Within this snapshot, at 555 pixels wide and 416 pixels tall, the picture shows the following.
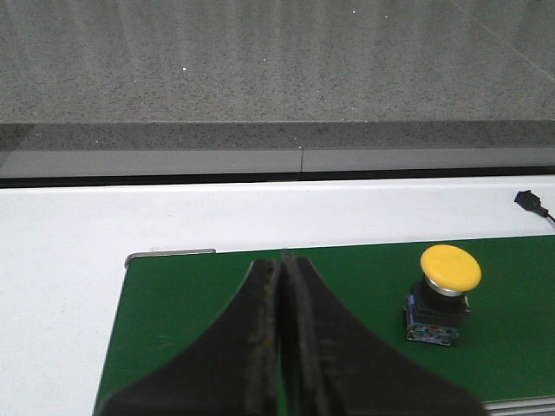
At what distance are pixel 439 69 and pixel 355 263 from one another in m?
0.40

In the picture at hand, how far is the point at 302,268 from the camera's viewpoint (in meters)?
0.11

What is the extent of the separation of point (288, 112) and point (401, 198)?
187 mm

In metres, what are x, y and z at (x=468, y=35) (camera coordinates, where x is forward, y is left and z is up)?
(0.761, -0.338, 0.271)

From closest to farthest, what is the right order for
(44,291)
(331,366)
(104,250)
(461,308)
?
1. (331,366)
2. (461,308)
3. (44,291)
4. (104,250)

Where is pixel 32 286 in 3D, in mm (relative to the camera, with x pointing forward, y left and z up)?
(434, 249, -99)

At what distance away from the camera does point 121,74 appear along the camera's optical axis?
0.60 metres

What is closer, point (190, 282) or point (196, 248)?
point (190, 282)

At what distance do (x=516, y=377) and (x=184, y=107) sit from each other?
0.44 m

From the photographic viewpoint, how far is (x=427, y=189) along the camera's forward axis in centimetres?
57.7

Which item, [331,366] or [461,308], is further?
[461,308]

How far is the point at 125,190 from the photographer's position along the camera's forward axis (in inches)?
21.98

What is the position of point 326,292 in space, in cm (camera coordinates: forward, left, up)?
(9.6, -1.1, -2.3)

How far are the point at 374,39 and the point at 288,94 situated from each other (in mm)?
261

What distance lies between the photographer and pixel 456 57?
685 millimetres

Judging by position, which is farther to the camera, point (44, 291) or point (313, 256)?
point (44, 291)

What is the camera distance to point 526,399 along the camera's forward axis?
29.1cm

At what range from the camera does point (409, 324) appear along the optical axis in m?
0.31

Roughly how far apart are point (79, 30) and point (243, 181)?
16.14 inches

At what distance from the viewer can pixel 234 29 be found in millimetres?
751

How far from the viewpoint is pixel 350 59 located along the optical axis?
0.67 metres

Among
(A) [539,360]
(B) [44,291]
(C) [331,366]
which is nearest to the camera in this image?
(C) [331,366]

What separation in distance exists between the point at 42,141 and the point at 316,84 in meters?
0.36
